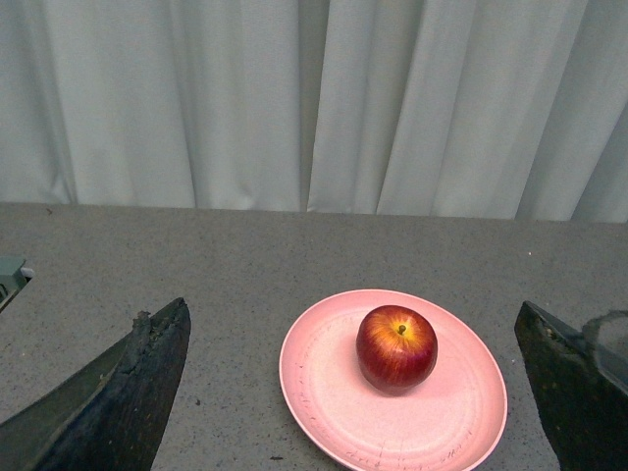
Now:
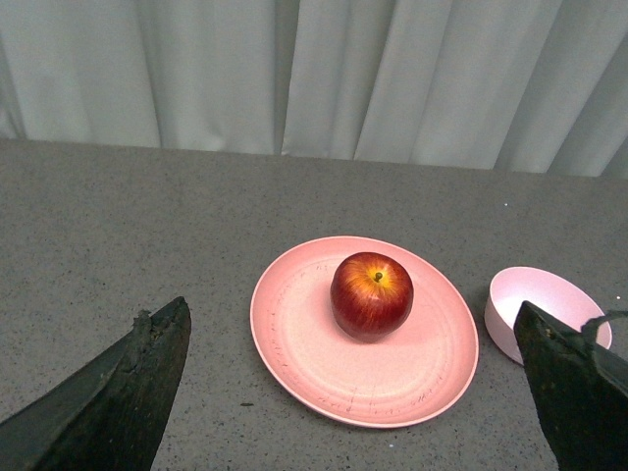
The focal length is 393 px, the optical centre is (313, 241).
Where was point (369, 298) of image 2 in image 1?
[393, 351]
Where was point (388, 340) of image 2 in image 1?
[414, 394]
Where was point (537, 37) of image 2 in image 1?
[546, 96]
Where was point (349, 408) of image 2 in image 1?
[378, 463]
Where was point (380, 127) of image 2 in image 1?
[400, 182]
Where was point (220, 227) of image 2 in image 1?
[250, 282]
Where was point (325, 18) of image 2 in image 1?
[345, 89]
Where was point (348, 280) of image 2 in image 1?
[373, 332]
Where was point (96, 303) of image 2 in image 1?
hidden
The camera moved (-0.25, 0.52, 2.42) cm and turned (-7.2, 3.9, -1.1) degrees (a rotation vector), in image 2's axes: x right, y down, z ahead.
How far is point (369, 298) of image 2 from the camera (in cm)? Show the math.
Match in image 1: (393, 351)
Lens distortion: small
Corrected for the turn = (393, 351) rotated by (7.2, -3.9, 1.1) degrees = (362, 300)
Shift in x = 362 − 369 = -7 px, too small to triangulate
Depth by eye ≈ 34.7 cm
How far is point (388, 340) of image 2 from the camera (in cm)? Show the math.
Match in image 1: (414, 394)
Lens distortion: small
Corrected for the turn = (414, 394) rotated by (7.2, -3.9, 1.1) degrees = (380, 339)
Shift in x = 380 − 388 = -8 px, too small to triangulate
Depth by eye ≈ 39.3 cm
